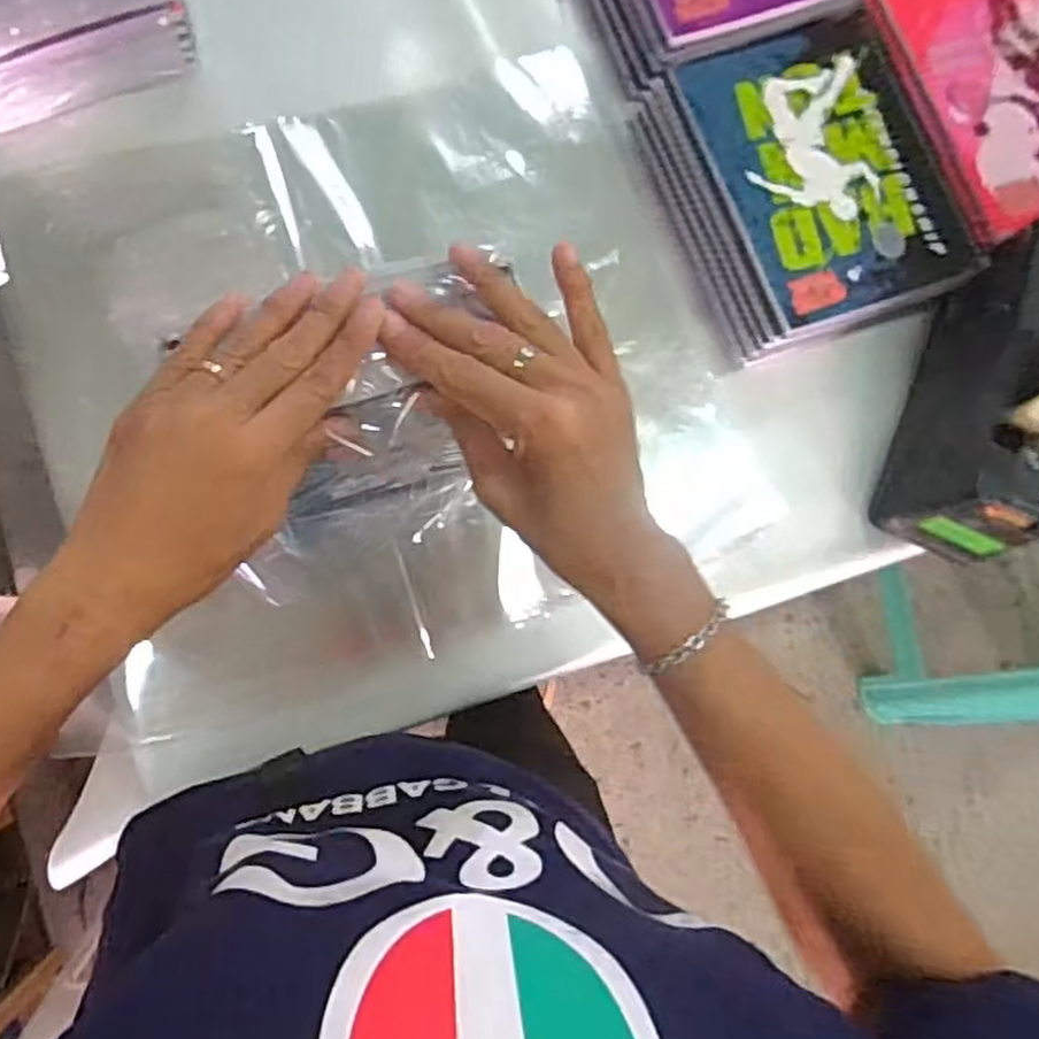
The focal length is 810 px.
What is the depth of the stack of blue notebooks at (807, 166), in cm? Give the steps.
Opposite edges: (734, 48), (861, 326)
True span ~ 21.0 cm
Apparent span = sqrt((861 - 734)**2 + (326 - 48)**2) = 306 px
Distance = focal length * true span / apparent span = 810 * 21.0 / 306 = 55.6 cm
